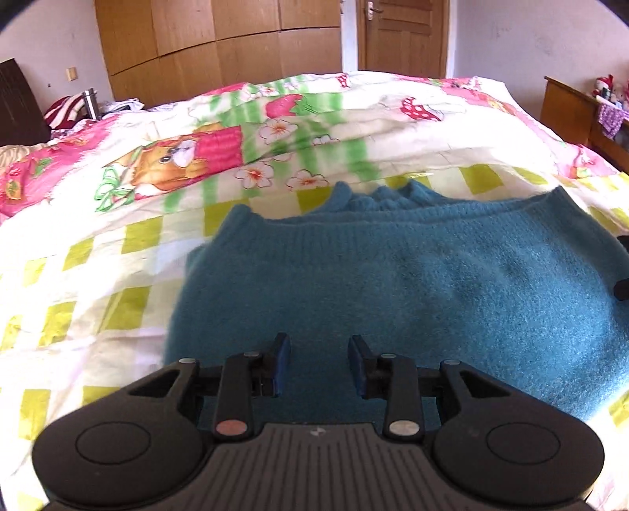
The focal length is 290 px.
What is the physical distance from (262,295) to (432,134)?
15.02 inches

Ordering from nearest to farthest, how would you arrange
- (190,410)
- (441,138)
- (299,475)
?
(299,475)
(190,410)
(441,138)

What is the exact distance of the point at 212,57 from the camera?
1.449 metres

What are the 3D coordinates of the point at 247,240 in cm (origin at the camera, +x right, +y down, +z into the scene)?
(-5.0, -2.4, 20.5)

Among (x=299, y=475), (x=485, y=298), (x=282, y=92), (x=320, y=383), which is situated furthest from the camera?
(x=282, y=92)

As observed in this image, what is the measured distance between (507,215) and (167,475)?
31.8cm

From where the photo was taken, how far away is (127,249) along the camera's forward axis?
29.1cm

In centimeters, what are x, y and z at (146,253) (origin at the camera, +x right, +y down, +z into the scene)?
(-19.0, -2.2, 28.6)

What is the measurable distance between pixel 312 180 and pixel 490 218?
0.715 feet

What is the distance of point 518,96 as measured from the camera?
1.494m

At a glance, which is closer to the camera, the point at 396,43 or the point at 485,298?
the point at 485,298

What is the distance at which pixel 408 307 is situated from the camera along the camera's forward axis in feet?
0.562

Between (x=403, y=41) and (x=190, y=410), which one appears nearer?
(x=190, y=410)

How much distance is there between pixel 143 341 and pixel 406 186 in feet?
1.026

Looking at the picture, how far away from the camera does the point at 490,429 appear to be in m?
0.053

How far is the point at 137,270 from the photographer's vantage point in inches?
10.65

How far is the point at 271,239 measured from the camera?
207 mm

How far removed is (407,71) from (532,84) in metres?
1.216

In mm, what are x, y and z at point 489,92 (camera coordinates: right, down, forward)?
(633, -663, 786)

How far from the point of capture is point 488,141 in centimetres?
39.6

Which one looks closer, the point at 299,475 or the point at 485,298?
the point at 299,475

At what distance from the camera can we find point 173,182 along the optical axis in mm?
382

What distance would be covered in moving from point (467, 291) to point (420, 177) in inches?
8.09
